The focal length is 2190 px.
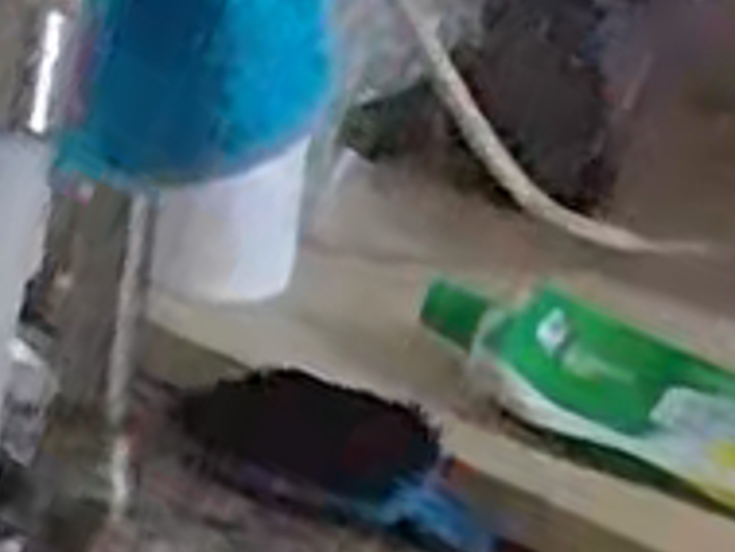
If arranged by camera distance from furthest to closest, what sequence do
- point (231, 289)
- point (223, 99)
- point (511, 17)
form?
point (511, 17), point (231, 289), point (223, 99)

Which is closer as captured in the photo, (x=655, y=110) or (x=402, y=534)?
(x=402, y=534)

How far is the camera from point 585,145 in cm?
81.9

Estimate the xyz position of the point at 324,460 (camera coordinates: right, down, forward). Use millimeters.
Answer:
(-12, 53, 630)

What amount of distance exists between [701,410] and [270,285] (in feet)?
0.49

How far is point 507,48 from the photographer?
2.630 feet

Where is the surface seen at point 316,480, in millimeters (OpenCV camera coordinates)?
(-14, 58, 625)

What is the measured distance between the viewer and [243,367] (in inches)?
26.23

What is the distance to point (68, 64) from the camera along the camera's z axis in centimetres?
33.0

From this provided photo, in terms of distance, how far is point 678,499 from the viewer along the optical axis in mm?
623

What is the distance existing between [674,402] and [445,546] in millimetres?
83

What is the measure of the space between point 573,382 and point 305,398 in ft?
0.26

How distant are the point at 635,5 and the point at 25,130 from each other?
503 mm

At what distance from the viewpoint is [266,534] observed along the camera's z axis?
61.2 centimetres

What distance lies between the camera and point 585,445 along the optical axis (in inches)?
25.10

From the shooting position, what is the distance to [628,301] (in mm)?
763

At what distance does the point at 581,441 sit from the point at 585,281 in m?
0.14

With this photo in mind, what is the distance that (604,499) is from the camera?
624mm

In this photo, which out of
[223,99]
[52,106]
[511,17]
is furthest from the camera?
[511,17]

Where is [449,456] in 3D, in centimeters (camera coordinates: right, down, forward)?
(2.3, 5.2, 63.3)

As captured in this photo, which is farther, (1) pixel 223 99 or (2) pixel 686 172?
(2) pixel 686 172

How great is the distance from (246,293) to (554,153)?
0.16 metres

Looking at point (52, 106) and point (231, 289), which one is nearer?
point (52, 106)
